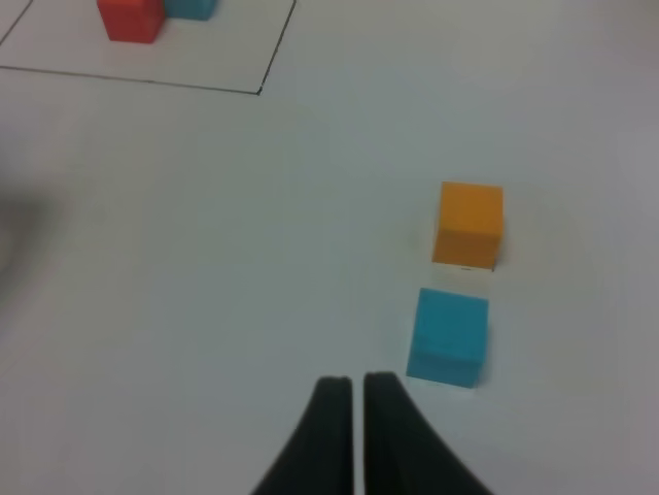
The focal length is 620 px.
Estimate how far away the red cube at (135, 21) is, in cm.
51.7
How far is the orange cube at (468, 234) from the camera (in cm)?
40.8
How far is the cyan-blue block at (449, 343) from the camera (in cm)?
36.6
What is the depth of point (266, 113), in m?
0.508
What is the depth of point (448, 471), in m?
0.083
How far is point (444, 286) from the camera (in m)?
0.414
